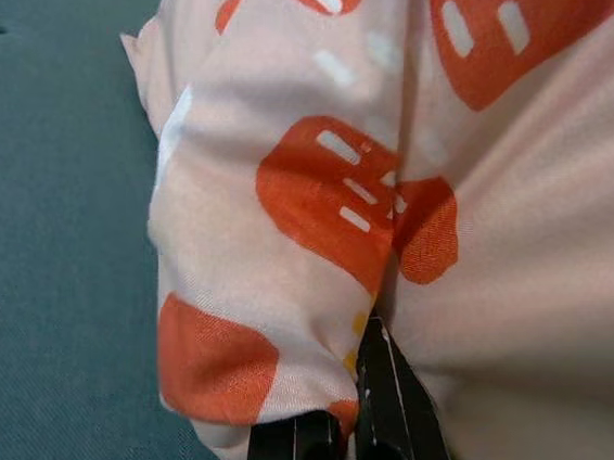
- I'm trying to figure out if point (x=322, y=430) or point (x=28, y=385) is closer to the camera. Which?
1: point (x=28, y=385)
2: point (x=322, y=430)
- 2
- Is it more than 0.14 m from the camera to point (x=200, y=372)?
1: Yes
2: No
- 2
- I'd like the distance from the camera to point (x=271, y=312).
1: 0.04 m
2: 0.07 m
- 2
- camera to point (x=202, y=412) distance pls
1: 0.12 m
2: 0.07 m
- 2
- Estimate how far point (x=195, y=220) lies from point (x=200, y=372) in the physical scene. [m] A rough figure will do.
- 0.03 m.
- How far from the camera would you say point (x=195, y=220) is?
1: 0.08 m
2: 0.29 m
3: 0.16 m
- 1
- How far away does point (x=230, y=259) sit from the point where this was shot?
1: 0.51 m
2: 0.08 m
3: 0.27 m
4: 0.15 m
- 2
